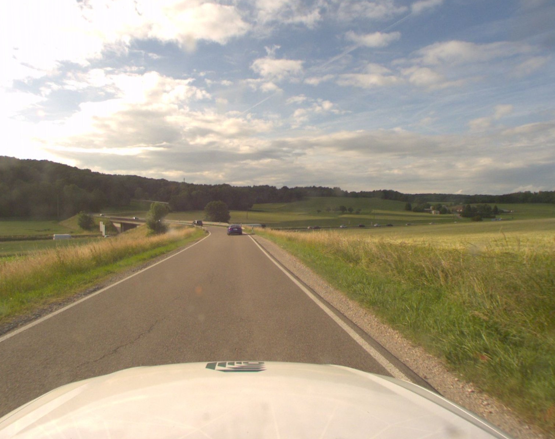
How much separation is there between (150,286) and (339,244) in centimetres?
912

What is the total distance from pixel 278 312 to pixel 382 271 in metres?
5.44

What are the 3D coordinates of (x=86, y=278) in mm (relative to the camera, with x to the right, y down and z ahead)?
(-5634, 1712, 9869)

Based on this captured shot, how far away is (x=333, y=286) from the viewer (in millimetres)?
9187

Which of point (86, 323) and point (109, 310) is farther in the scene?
point (109, 310)

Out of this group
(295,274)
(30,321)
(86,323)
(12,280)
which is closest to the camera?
(86,323)

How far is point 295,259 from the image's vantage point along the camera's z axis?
1637 cm

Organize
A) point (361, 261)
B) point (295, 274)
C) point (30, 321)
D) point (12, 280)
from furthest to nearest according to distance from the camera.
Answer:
point (361, 261) → point (295, 274) → point (12, 280) → point (30, 321)

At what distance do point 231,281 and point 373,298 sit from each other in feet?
13.4

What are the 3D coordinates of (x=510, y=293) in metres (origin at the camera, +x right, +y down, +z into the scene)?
(3.30, 1.07, 5.63)

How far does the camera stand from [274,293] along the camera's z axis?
26.5 feet

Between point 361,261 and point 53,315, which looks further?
point 361,261

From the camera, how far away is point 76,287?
873cm

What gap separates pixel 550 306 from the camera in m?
4.70

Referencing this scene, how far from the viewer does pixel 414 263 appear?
9351mm

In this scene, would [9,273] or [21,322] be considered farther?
[9,273]

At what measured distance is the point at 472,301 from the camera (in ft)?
22.4

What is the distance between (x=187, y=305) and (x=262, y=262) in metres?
8.08

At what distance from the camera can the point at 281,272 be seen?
11.7 metres

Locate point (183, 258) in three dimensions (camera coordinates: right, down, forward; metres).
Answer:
(-4.53, 1.87, 16.69)

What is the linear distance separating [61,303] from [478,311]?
7.92 meters

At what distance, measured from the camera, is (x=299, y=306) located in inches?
269

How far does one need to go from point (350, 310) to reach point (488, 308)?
7.12 feet
